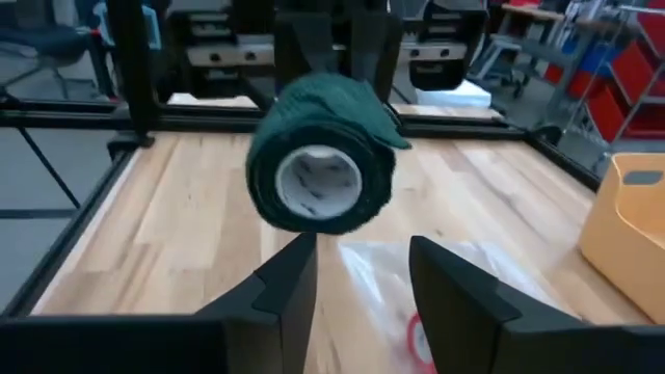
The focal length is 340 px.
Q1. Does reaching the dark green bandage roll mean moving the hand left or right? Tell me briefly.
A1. Left.

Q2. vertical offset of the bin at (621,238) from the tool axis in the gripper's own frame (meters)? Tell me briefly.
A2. It's 0.112 m down.

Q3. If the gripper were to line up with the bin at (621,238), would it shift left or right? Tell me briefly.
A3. My answer: right.

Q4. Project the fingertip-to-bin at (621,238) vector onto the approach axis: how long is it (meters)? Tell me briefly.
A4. 0.208 m.

